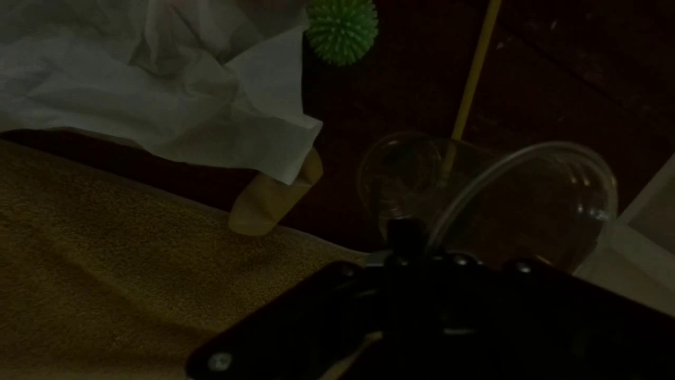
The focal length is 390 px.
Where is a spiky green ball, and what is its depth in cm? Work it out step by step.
Pixel: (343, 19)
Edge pixels: (306, 32), (377, 32)
Size in the image = 377 - 306 = 71 px
Real size: about 3.6 cm
Distance from the camera = focal length * real size / size in the image = 390 * 3.6 / 71 = 19.8 cm
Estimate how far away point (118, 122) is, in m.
0.194
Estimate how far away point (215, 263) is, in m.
0.265
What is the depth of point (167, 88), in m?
0.194
